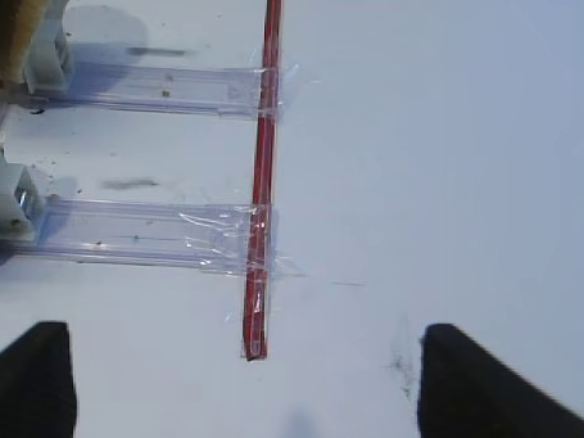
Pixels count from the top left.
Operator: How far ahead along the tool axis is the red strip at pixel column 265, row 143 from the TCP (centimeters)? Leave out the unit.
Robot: 26.0
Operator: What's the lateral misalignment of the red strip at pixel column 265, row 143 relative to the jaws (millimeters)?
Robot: right 13
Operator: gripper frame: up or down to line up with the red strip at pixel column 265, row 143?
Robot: down
